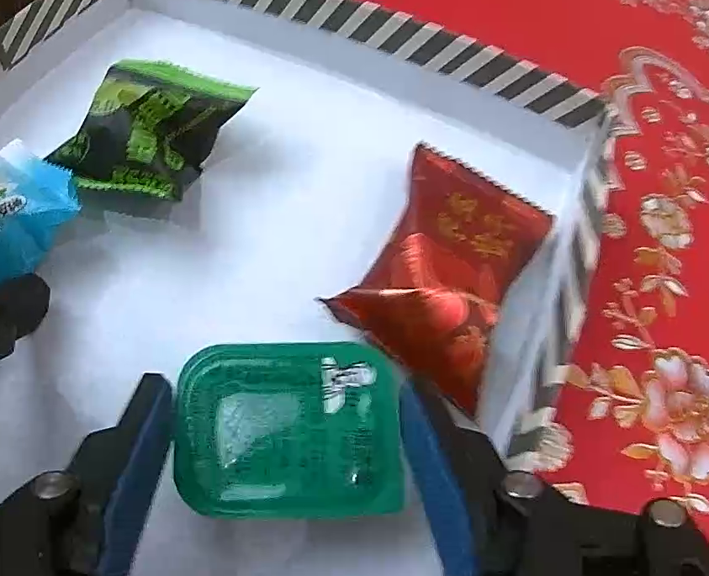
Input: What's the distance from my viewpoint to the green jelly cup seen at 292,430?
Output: It's 11.6 cm away.
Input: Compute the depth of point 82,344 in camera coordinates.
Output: Somewhere near 13.5 cm.
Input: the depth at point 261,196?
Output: About 16.6 cm.
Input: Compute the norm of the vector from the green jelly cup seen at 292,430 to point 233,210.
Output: Somewhere around 7.8 cm.
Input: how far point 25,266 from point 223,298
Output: Close to 6.2 cm.
